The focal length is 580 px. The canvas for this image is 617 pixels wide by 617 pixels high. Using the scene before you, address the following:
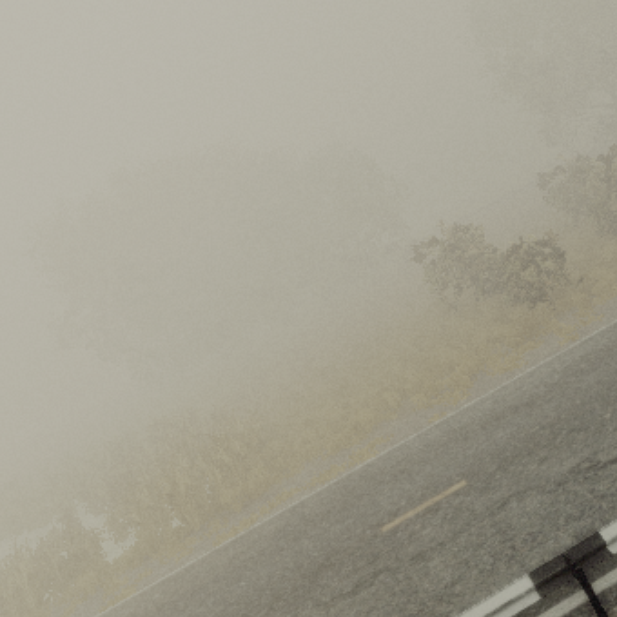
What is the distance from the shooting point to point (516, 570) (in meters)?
8.66

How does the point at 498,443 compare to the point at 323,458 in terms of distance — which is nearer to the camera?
the point at 498,443

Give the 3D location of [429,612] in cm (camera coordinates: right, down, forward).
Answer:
(163, 406, 879)

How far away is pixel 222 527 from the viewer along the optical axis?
16159mm

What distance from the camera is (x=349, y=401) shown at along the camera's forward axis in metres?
20.6

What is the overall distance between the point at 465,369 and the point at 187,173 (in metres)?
33.7

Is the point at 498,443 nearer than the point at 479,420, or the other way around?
the point at 498,443

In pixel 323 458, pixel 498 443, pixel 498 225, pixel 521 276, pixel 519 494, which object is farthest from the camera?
pixel 498 225

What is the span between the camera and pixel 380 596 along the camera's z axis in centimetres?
961

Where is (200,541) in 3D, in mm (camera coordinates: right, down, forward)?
(-2847, 5868, 16092)

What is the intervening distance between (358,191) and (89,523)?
29.4 m

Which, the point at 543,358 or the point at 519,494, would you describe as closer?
the point at 519,494

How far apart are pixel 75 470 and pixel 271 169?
89.9 ft

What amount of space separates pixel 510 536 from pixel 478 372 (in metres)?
8.21

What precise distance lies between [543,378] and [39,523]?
25.0 meters

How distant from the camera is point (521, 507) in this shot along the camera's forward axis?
387 inches

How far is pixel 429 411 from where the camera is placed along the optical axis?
1646 cm

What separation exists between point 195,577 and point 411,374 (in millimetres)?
9341

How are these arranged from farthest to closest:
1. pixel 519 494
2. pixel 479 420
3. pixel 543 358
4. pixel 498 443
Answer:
pixel 543 358
pixel 479 420
pixel 498 443
pixel 519 494
